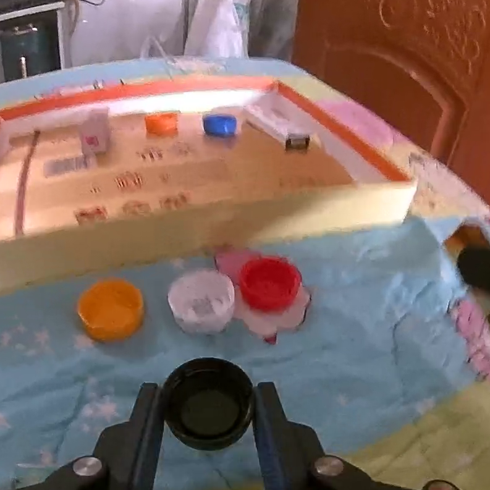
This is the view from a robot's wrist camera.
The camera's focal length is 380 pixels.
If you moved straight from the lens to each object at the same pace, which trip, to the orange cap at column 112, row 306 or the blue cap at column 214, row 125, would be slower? The blue cap
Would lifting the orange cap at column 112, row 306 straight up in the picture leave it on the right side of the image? No
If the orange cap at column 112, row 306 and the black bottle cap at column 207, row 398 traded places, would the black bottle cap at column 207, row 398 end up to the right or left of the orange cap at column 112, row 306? Left
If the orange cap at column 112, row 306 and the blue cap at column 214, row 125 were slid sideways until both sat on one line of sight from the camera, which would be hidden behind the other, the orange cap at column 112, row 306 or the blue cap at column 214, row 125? The blue cap
